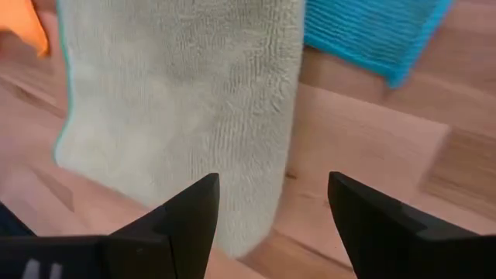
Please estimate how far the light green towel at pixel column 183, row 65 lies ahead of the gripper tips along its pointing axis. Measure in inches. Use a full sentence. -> The approach depth from the fingertips to the light green towel at pixel column 183, row 65 is about 2.7 in.
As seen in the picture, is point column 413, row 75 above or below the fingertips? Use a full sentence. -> In the picture, point column 413, row 75 is above the fingertips.
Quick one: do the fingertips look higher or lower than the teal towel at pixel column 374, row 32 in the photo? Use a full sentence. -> In the photo, the fingertips appear lower than the teal towel at pixel column 374, row 32.
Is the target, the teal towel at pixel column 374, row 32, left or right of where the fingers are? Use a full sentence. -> Horizontally, the teal towel at pixel column 374, row 32 is offset from the gripper to the right.
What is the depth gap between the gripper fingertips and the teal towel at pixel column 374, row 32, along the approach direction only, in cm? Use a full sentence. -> Moving straight along its axis, the tool tip reaches the level of the teal towel at pixel column 374, row 32 after 2.2 cm.
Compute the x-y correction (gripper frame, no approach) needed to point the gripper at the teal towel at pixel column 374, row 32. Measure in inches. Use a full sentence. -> Aligning the claw with the teal towel at pixel column 374, row 32 in the tool frame takes 1.7 in to the right and 2.4 in up.
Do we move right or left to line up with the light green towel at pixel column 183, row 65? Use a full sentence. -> Horizontally, the light green towel at pixel column 183, row 65 is offset from the gripper to the left.
